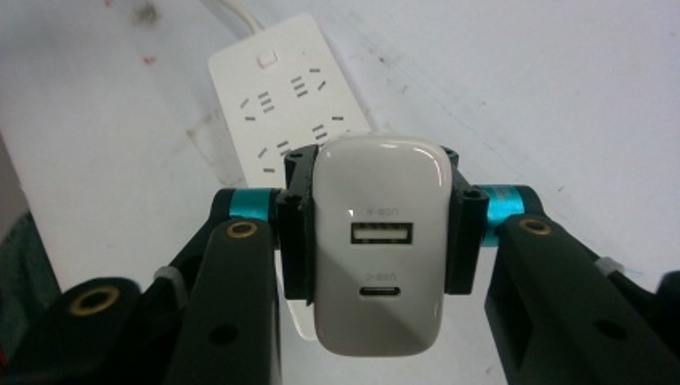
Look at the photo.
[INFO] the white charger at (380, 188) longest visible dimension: 0.060 m.
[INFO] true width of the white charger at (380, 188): 0.034 m.
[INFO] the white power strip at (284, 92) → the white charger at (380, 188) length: 0.170 m.
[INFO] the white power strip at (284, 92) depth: 0.238 m.
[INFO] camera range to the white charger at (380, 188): 0.089 m.
